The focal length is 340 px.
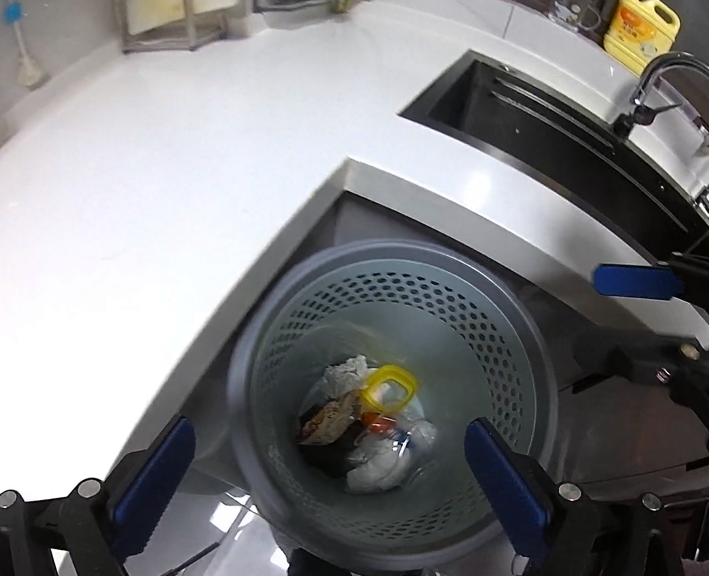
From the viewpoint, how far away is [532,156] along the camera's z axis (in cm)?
58.4

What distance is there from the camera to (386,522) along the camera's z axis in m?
0.252

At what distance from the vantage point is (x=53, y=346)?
141 mm

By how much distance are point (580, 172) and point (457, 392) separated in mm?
523

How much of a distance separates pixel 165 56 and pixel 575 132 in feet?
2.423

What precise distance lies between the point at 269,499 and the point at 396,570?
0.330 ft

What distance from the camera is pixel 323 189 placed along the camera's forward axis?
0.239m

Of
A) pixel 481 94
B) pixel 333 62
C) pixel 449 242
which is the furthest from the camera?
pixel 481 94

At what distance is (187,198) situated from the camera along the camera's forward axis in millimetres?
212

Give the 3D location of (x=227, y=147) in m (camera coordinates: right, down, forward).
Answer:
(-0.102, -0.118, 0.247)

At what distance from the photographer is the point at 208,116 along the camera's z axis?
0.275 meters

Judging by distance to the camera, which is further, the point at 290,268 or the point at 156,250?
the point at 290,268

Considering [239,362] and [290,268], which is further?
[290,268]

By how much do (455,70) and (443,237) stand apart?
13.09 inches

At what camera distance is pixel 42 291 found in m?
0.159

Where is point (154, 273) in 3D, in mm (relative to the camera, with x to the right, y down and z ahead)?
(-119, -11, 176)

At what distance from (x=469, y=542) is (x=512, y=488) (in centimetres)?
16.5

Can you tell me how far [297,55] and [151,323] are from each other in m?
0.412

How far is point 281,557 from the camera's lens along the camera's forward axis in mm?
667

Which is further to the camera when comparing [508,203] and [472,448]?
[508,203]

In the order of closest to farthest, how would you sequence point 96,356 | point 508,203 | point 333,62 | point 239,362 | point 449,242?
point 96,356
point 239,362
point 508,203
point 449,242
point 333,62

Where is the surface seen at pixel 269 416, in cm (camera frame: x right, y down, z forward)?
(-7.4, 11.1, 27.0)

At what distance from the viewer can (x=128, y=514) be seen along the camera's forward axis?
0.053 meters
